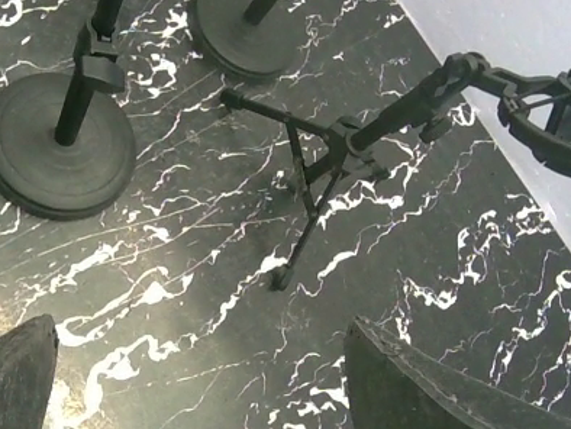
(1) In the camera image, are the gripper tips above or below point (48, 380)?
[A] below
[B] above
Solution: B
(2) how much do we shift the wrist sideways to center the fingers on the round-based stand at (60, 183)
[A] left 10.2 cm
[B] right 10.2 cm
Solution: A
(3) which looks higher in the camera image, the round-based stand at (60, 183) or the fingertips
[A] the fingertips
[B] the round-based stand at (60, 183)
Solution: B
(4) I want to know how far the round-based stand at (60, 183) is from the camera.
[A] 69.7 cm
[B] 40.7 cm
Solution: B
